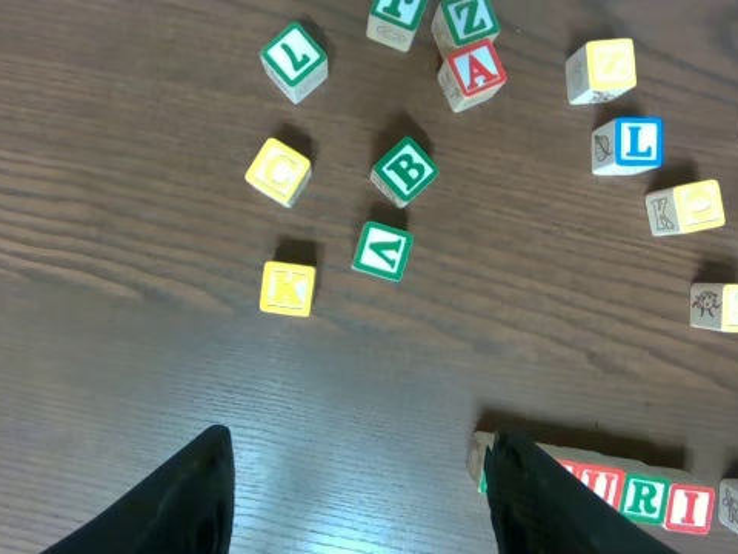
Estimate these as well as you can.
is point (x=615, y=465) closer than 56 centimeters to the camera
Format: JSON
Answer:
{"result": true}
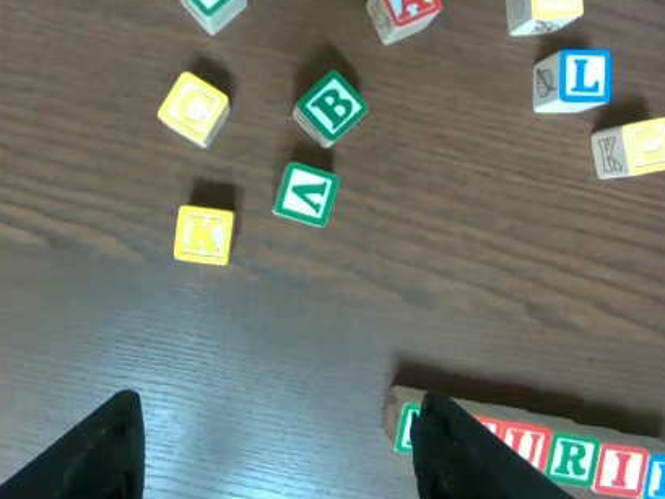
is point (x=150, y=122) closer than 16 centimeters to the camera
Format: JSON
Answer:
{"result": false}
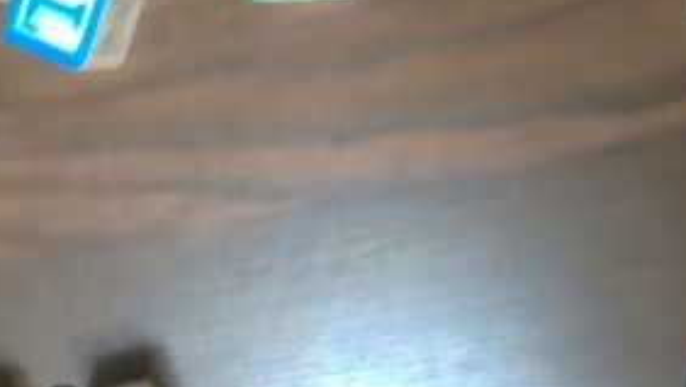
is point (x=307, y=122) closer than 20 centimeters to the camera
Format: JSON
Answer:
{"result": false}
